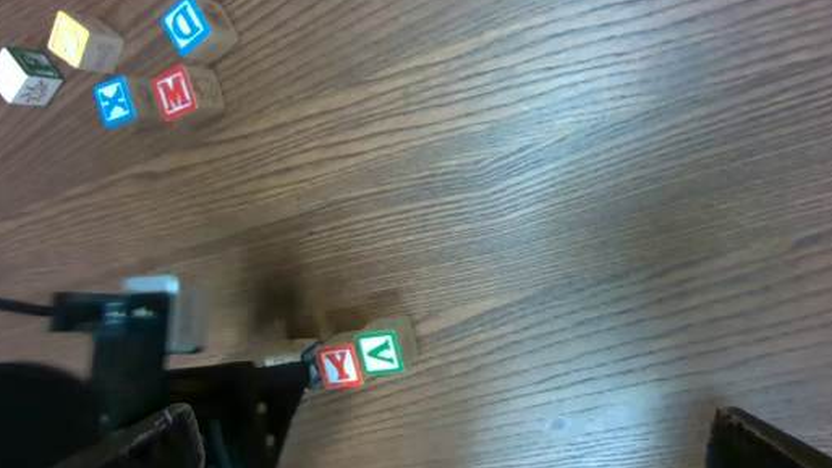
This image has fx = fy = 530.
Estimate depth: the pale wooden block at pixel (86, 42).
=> around 365 millimetres
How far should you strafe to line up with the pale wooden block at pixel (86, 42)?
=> 257 millimetres to the left
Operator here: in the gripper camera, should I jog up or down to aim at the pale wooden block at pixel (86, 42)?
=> up
